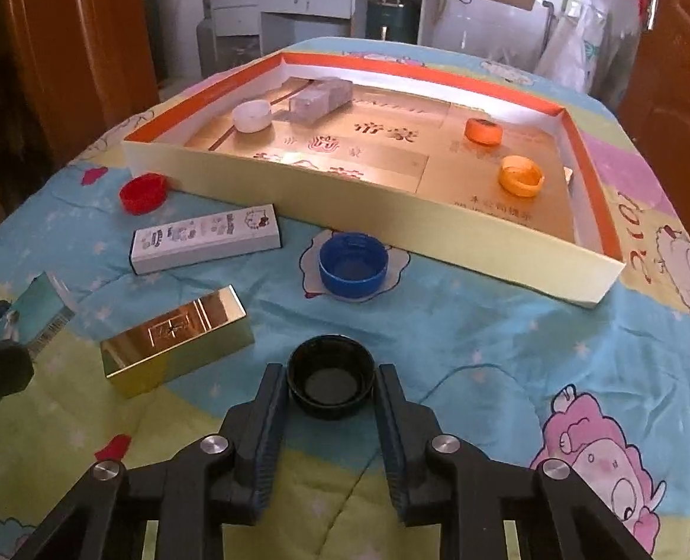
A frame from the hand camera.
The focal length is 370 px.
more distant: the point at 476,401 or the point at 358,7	point at 358,7
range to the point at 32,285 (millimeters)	95
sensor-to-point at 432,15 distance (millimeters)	1405
